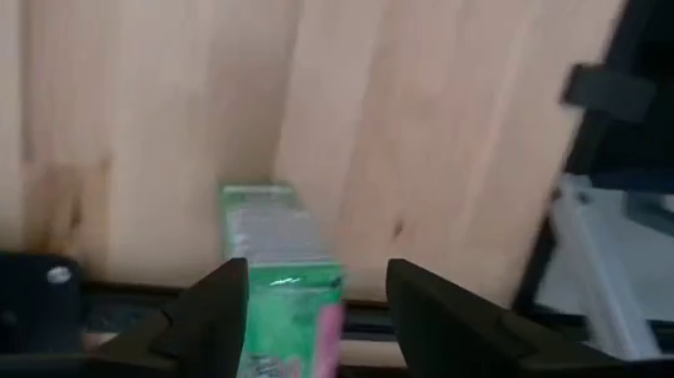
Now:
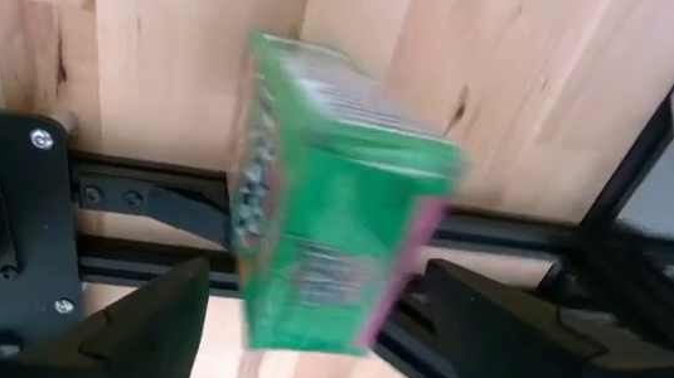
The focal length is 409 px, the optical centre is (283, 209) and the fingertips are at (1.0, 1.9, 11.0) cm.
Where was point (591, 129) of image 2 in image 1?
[500, 236]
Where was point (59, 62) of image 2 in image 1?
[75, 209]
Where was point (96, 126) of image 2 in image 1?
[102, 258]
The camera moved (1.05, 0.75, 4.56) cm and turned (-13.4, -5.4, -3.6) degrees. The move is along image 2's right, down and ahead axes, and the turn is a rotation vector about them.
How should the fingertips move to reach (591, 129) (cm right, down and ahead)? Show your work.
Same point in image 1: (500, 236)
Lens distortion: small
Without the rotation = (500, 236) rotated by (13.4, 5.4, 3.6) degrees = (555, 154)
Parallax in x = 555 - 591 = -36 px
Pixels from centre = 555 - 283 = 272 px
Depth = (focal length * move right - pixels from centre * move ahead) / parallax = (409 * 1.05 - 272 * 4.56) / (-36) = (429.45 - 1240.32) / (-36) = -810.87 / (-36) = 22.5 cm
Right of the camera: about 17.2 cm
Down from the camera: about -4.5 cm
Offset = (right, down, depth) - fingertips = (17.2, -4.5, 22.5) - (1.0, 1.9, 11.0) = (16.2, -6.4, 11.5) cm
Is that point where the fingertips would close? no
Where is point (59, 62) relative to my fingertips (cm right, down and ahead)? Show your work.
Same point in image 1: (75, 209)
Lens distortion: small
Without the rotation = (75, 209) rotated by (13.4, 5.4, 3.6) degrees = (119, 102)
Parallax in x = 119 - 59 = 60 px
Pixels from centre = 119 - 283 = -164 px
Depth = (focal length * move right - pixels from centre * move ahead) / parallax = (409 * 1.05 - (-164) * 4.56) / 60 = (429.45 - (-747.84)) / 60 = 1177.29 / 60 = 19.6 cm
Right of the camera: about -10.8 cm
Down from the camera: about -7.2 cm
Offset = (right, down, depth) - fingertips = (-10.8, -7.2, 19.6) - (1.0, 1.9, 11.0) = (-11.8, -9.1, 8.6) cm
Is that point where the fingertips would close? no
